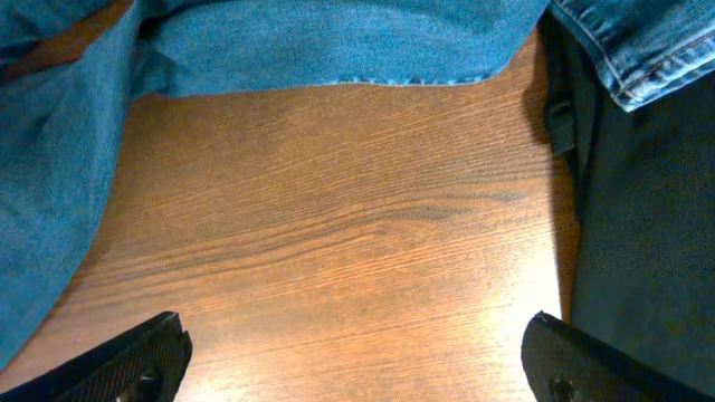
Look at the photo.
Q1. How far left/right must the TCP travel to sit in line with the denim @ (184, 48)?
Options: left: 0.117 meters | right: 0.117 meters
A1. left: 0.117 meters

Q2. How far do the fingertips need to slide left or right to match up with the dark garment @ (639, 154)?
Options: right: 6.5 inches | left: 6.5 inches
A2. right: 6.5 inches

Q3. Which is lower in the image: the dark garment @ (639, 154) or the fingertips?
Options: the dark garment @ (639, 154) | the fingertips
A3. the fingertips

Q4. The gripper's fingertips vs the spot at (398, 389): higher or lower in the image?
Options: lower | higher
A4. higher

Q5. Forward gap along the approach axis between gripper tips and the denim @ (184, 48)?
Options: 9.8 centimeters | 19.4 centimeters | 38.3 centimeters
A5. 19.4 centimeters

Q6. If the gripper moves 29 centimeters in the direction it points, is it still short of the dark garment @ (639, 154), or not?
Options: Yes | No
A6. No

